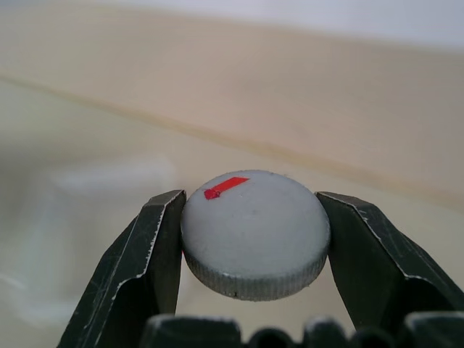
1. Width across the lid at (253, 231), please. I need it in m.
0.044 meters.
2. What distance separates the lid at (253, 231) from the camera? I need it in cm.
8.4 centimeters.
